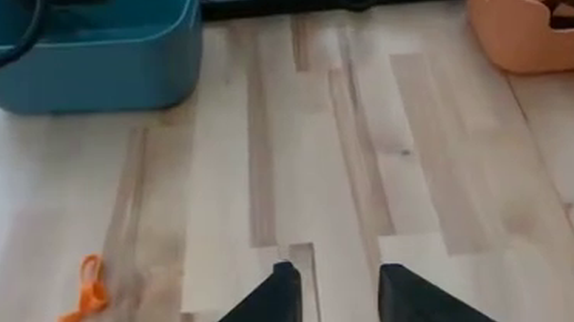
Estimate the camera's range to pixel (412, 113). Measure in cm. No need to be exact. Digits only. 41
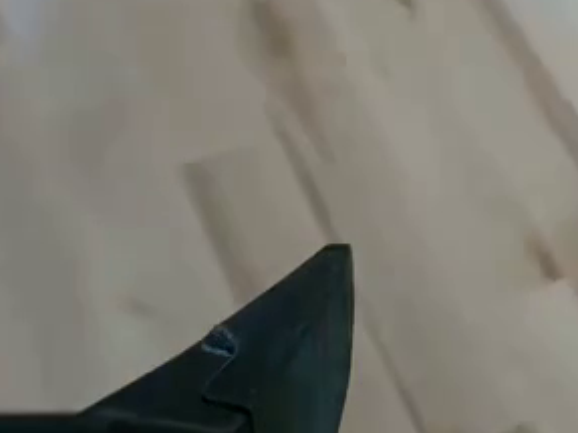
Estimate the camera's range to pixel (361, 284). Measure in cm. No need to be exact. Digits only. 27
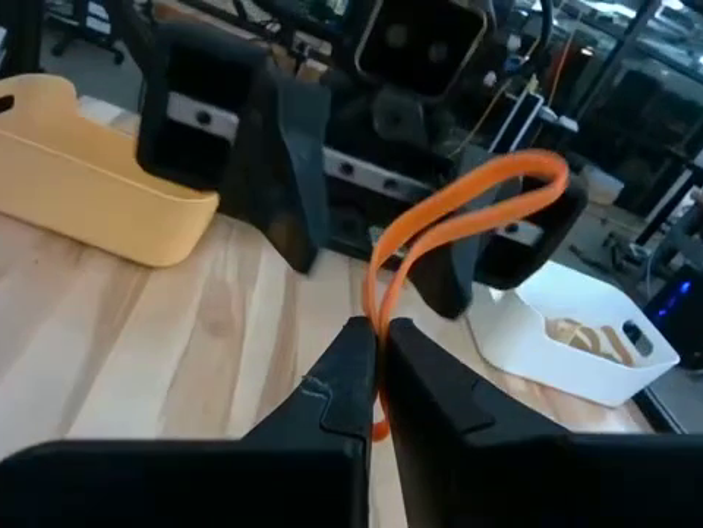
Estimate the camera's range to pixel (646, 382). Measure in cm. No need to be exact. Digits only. 50
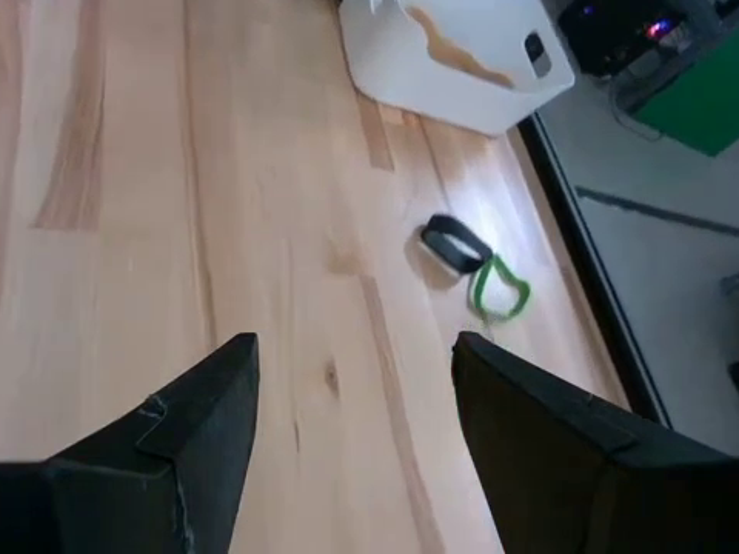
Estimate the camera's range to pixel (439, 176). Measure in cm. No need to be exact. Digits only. 44
